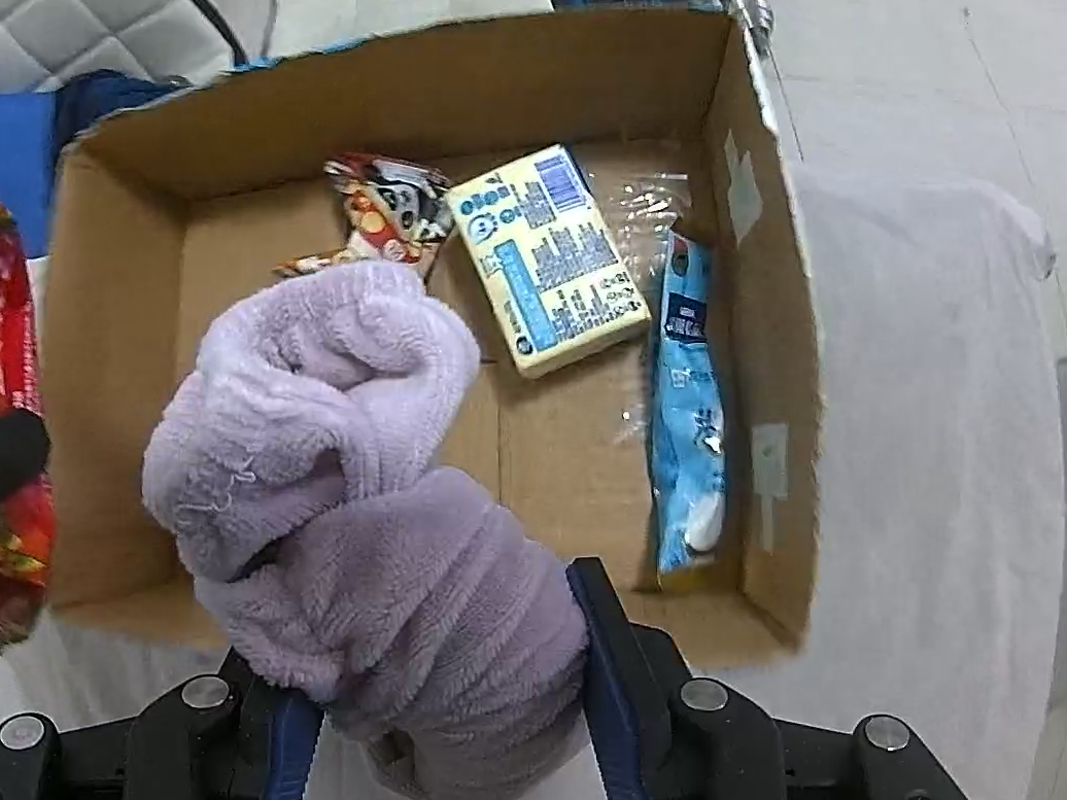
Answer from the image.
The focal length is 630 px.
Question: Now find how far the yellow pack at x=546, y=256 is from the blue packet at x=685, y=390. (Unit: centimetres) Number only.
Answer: 8.7

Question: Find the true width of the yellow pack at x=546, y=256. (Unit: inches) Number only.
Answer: 2.5

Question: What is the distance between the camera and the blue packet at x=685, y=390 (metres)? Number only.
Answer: 0.273

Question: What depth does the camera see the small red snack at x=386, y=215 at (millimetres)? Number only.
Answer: 307

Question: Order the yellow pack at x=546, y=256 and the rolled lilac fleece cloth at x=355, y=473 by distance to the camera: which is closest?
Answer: rolled lilac fleece cloth

